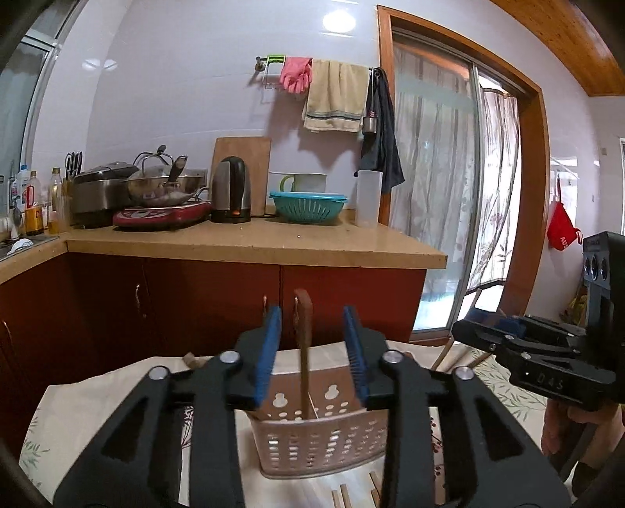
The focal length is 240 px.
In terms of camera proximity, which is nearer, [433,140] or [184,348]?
[184,348]

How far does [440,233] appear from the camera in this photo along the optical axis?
4.478 ft

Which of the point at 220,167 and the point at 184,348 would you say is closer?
the point at 184,348

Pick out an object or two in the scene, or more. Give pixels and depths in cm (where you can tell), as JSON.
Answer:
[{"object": "pink perforated utensil basket", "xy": [320, 434], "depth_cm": 17.0}, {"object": "counter", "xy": [250, 246], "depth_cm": 50.9}, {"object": "wooden chopstick", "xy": [303, 352]}]

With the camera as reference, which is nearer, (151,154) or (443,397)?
(443,397)

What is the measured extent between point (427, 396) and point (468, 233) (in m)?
1.638

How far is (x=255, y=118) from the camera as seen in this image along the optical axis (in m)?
0.947

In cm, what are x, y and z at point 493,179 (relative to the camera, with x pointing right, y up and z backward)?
(137.9, 55.5, -137.5)

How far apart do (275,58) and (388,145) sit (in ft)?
2.118

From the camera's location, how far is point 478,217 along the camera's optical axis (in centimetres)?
125.8

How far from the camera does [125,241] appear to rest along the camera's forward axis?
48.3cm

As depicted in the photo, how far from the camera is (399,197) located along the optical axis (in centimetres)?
130.1

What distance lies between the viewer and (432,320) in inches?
58.80

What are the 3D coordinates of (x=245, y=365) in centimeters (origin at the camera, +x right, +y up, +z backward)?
(-2.4, -4.0, -7.7)

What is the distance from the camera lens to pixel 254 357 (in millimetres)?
82

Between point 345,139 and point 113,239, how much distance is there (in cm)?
98.5

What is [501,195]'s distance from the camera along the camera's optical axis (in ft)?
4.654

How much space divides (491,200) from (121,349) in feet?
7.497
